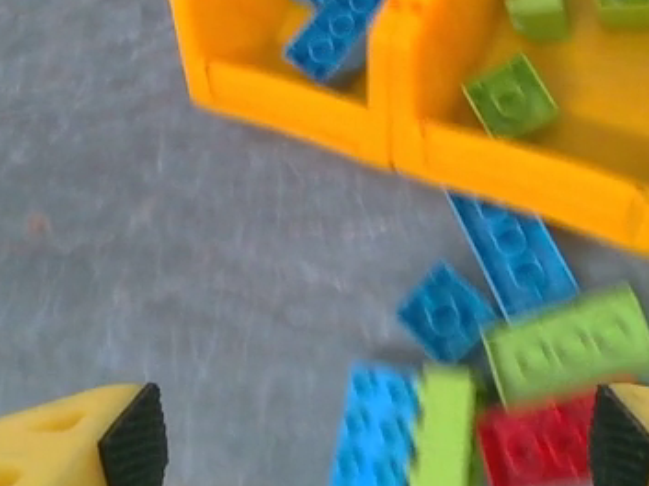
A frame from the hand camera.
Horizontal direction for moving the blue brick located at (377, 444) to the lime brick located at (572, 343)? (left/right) right
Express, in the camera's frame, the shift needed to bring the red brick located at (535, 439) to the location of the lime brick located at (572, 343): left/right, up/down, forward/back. right 0.7 inches, up 1.2 inches, forward 0.7 inches
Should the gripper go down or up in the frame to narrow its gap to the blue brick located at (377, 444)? down
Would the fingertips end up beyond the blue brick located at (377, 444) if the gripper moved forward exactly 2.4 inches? no
